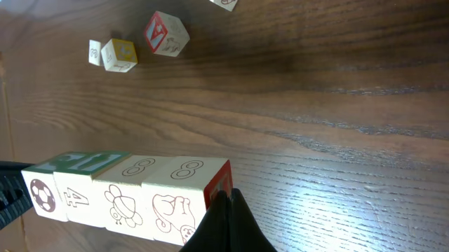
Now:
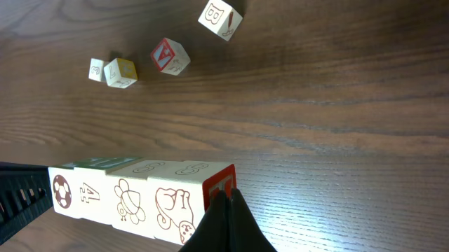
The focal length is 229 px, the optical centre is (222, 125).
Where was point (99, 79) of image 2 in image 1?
[97, 63]
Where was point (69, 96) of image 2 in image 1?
[79, 80]
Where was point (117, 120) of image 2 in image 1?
[121, 106]
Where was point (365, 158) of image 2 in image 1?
[414, 172]
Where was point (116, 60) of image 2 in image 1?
[111, 41]
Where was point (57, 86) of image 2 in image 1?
[69, 70]
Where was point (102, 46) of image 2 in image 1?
[103, 26]
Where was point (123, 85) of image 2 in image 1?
[122, 68]
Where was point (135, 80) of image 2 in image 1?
[135, 63]
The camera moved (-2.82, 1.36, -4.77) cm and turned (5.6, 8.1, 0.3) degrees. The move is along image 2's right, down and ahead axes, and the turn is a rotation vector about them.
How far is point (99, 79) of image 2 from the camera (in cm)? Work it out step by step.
Same point in image 1: (97, 63)
Lens distortion: small
Corrected for the turn = (97, 63) rotated by (-5.6, -8.1, -0.3) degrees = (54, 83)
Disparity in x = 54 - 99 = -45 px
Pixels from centre = 54 - 222 = -168 px
Depth = (focal length * move right - pixels from centre * move ahead) / disparity = (229 * (-2.82) - (-168) * (-4.77)) / (-45) = (-645.78 - 801.36) / (-45) = -1447.14 / (-45) = 32.2 cm
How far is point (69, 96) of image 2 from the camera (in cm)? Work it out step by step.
Same point in image 1: (79, 80)
Lens distortion: small
Corrected for the turn = (79, 80) rotated by (-5.6, -8.1, -0.3) degrees = (32, 100)
Disparity in x = 32 - 69 = -37 px
Pixels from centre = 32 - 222 = -190 px
Depth = (focal length * move right - pixels from centre * move ahead) / disparity = (229 * (-2.82) - (-190) * (-4.77)) / (-37) = (-645.78 - 906.3) / (-37) = -1552.08 / (-37) = 41.9 cm
